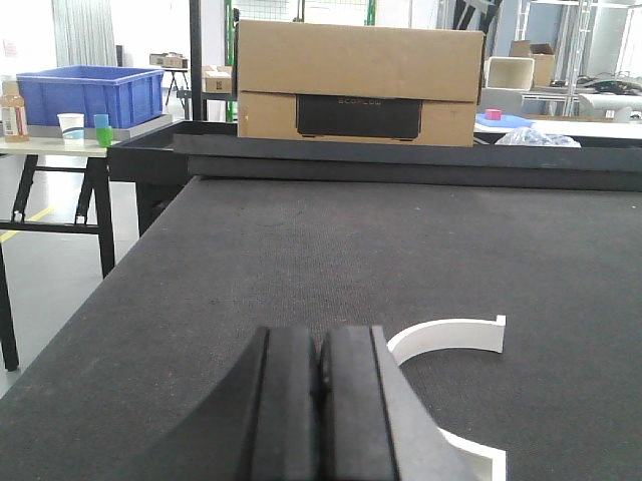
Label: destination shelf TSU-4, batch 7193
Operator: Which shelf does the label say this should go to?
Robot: The label says it should go to shelf TSU-4.
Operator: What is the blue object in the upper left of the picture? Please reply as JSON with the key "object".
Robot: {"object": "plastic bin"}
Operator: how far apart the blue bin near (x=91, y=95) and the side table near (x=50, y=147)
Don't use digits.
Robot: twenty centimetres
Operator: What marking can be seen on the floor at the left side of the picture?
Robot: A yellow line
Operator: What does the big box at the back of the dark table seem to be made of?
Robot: It seems to be made of brown cardboard.
